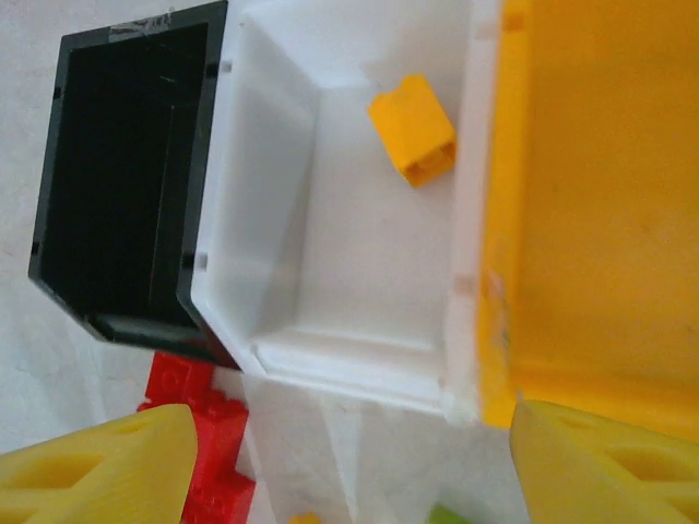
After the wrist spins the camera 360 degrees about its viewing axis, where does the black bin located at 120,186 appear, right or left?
Left

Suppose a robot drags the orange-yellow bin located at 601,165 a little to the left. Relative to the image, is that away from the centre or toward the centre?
Toward the centre

